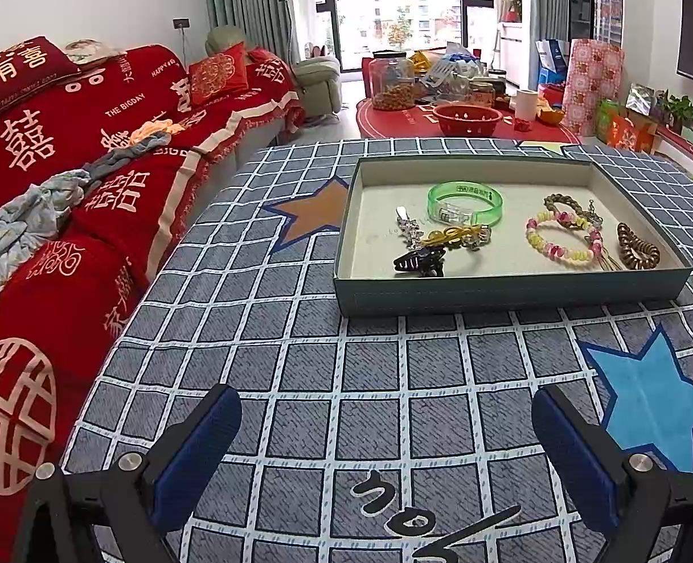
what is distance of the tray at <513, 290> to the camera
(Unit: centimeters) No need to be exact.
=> Roughly 21 cm.
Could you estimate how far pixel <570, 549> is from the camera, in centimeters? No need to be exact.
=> Roughly 10 cm.
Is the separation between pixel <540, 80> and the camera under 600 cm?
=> Yep.
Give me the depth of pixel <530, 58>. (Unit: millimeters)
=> Roughly 2498 mm.
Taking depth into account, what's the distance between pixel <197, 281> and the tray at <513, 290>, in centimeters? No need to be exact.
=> Roughly 27 cm.
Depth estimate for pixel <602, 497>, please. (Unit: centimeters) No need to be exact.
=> Roughly 5 cm.
